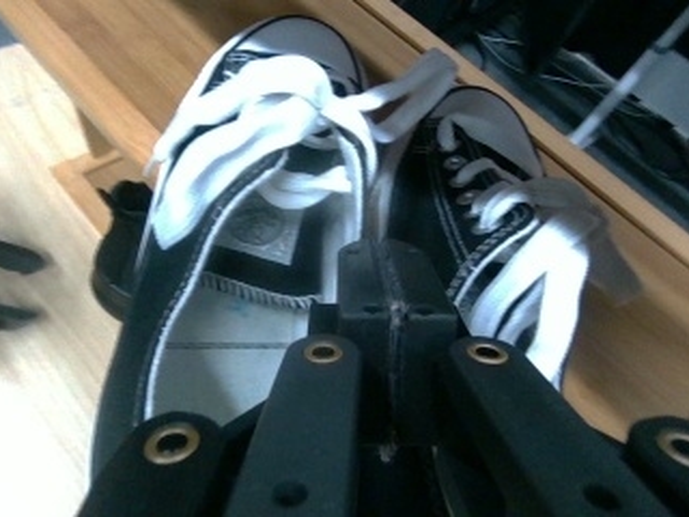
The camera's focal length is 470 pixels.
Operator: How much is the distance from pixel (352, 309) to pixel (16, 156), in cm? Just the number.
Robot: 46.2
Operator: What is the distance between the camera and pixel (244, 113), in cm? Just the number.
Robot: 14.1
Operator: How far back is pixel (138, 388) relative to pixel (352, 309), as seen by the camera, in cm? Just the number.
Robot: 2.6
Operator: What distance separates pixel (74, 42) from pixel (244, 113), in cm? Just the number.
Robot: 17.7
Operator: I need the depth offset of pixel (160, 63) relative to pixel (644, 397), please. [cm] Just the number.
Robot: 3.7
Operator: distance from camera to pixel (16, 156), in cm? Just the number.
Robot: 41.7
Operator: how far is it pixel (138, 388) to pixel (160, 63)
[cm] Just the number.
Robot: 21.4
